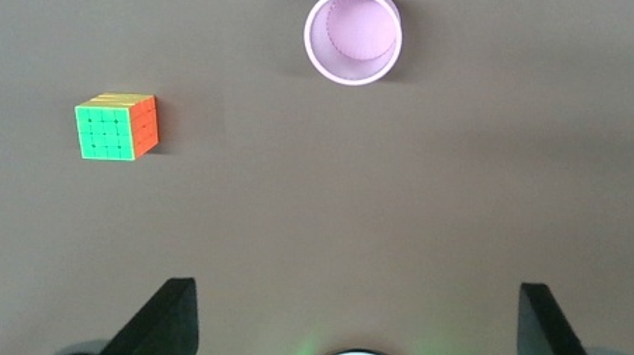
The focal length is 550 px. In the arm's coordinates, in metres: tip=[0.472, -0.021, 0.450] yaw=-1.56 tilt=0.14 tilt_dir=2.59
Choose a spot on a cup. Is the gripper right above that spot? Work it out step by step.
Cup: pixel (352, 28)
Going straight down, the gripper lands at: (412, 84)
Offset right in the picture ≈ -0.064 m
Offset up in the picture ≈ 0.062 m
Picture right, in the arm's axes = (cos(yaw), sin(yaw)) = (cos(-1.56), sin(-1.56)) = (0.011, -1.000)
Picture up, in the arm's axes = (-sin(yaw), cos(yaw)) = (1.000, 0.011)
Move = offset right × picture right + offset up × picture up = -0.064 × (0.011, -1.000) + 0.062 × (1.000, 0.011) = (0.061, 0.065) m
Target = tip + move = (0.472, -0.021) + (0.061, 0.065) = (0.533, 0.044) m
Length of the move = √(0.061² + 0.065²) = 0.089 m
Lined up (within 0.02 m)? 0.089 ≥ 0.02, so no
